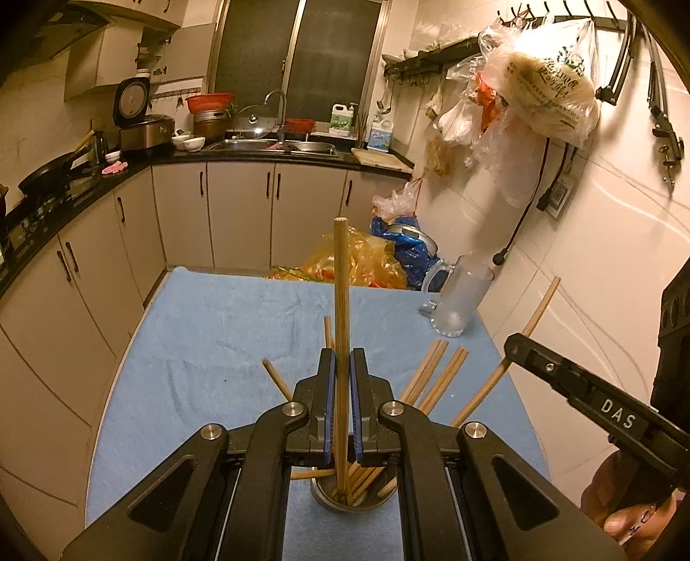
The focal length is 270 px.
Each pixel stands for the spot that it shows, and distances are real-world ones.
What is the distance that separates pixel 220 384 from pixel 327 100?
1.838m

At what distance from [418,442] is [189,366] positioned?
0.389 meters

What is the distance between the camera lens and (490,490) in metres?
0.041

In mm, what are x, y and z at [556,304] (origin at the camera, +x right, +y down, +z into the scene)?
(484, 39, 456)

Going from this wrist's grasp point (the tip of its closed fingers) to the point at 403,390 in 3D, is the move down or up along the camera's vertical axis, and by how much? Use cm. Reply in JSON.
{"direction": "down", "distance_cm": 12.8}

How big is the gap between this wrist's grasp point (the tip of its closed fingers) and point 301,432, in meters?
0.060

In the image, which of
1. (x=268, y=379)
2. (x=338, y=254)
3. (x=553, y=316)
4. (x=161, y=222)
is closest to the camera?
(x=338, y=254)

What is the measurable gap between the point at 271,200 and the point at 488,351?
122.4cm

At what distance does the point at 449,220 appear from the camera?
94.6 centimetres

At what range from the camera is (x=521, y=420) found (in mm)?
360

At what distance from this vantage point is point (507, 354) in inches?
5.81

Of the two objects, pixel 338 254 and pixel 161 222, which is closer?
pixel 338 254

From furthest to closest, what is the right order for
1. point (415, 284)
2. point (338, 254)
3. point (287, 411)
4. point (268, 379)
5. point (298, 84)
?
point (298, 84)
point (415, 284)
point (268, 379)
point (338, 254)
point (287, 411)

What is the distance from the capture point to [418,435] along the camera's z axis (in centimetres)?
6.5

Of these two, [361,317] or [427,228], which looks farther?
[427,228]

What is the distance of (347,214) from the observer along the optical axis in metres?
1.412

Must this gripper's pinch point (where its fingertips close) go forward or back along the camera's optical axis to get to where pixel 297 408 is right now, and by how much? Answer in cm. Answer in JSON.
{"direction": "back", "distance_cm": 5.1}

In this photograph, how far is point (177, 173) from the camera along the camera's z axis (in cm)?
111.7

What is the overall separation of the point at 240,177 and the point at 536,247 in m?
1.299

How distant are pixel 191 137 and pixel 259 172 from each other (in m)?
0.539

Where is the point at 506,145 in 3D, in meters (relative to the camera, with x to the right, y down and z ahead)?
(0.389, -0.338, 0.475)

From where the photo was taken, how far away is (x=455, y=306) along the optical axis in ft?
1.541

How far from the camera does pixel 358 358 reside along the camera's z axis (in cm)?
11.0

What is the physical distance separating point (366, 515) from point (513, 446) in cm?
27.3

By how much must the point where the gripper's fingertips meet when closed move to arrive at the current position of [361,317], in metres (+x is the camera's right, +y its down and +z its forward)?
(0.035, 0.023, 0.374)

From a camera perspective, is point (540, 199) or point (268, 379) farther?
point (540, 199)

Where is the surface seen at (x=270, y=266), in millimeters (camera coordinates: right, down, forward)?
(-447, -126, 1591)
